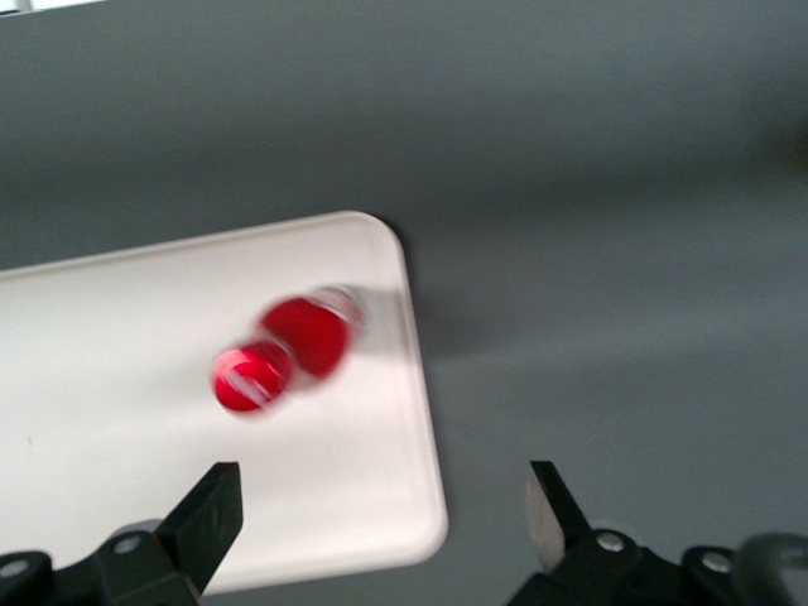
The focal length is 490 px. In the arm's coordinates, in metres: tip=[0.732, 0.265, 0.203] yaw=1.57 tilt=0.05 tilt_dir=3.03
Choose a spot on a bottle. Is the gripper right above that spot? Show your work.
Bottle: pixel (291, 347)
Where the gripper would land: (396, 353)
Gap right in the image ≈ -0.047 m
Gap up in the image ≈ 0.027 m
Image right, in the arm's axes = (cos(yaw), sin(yaw)) = (cos(1.57), sin(1.57)) = (0.001, 1.000)
Image up, in the arm's axes = (-sin(yaw), cos(yaw)) = (-1.000, 0.001)
Move = gap right × image right + gap up × image up = -0.047 × (0.001, 1.000) + 0.027 × (-1.000, 0.001) = (-0.027, -0.047) m
Goal = tip + move = (0.732, 0.265) + (-0.027, -0.047) = (0.705, 0.218) m
Length of the move = √((-0.027)² + (-0.047)²) = 0.054 m
Lined up (within 0.02 m)? 0.054 ≥ 0.02, so no
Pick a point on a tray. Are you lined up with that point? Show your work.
Tray: pixel (114, 418)
Where the gripper would land: (396, 353)
Gap right in the image ≈ -0.219 m
Gap up in the image ≈ -0.047 m
Image right, in the arm's axes = (cos(yaw), sin(yaw)) = (cos(1.57), sin(1.57)) = (0.001, 1.000)
Image up, in the arm's axes = (-sin(yaw), cos(yaw)) = (-1.000, 0.001)
Move = gap right × image right + gap up × image up = -0.219 × (0.001, 1.000) + (-0.047) × (-1.000, 0.001) = (0.047, -0.219) m
Goal = tip + move = (0.732, 0.265) + (0.047, -0.219) = (0.779, 0.046) m
Length of the move = √(0.047² + (-0.219)²) = 0.224 m
Lined up (within 0.02 m)? 0.224 ≥ 0.02, so no
